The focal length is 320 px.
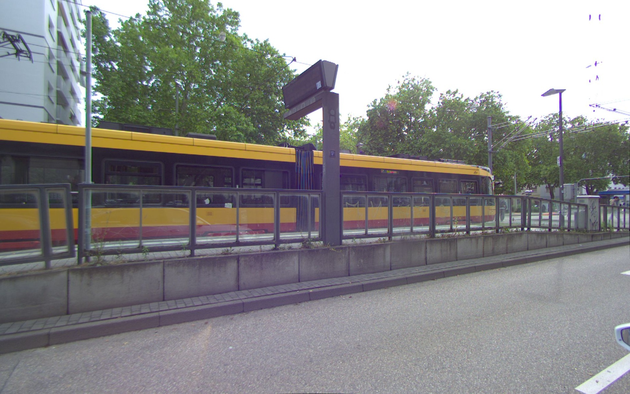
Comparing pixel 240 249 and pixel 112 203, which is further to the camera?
pixel 112 203

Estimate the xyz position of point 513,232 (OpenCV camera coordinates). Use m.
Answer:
(5.20, 0.83, 8.56)

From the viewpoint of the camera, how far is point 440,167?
633 inches

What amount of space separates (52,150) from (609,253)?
49.3ft

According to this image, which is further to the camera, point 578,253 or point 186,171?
point 186,171

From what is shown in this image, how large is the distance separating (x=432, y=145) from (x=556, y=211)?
3614 centimetres

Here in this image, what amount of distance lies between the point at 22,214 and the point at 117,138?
9.30 feet

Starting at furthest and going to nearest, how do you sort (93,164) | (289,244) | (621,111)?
(621,111)
(93,164)
(289,244)

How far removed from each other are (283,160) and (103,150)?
5.41 m

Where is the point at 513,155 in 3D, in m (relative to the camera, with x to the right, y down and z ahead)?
(29.84, -6.38, 49.17)

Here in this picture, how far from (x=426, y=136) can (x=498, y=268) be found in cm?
4504

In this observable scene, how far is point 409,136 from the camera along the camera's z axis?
50154 millimetres

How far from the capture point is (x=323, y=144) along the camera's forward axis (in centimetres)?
566

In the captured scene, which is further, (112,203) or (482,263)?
(112,203)

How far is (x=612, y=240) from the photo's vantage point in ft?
35.2

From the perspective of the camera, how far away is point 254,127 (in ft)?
97.7

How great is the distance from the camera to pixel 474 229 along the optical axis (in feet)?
27.1

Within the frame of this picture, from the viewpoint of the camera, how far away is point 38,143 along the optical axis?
8.18 metres

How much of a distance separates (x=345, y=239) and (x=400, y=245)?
3.67 ft

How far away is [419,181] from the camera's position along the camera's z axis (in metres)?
18.6

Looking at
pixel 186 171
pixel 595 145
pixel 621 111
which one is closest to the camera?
pixel 186 171

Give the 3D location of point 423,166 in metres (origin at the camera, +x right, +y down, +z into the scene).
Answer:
(5.06, -1.51, 15.44)

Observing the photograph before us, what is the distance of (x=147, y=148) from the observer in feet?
30.9
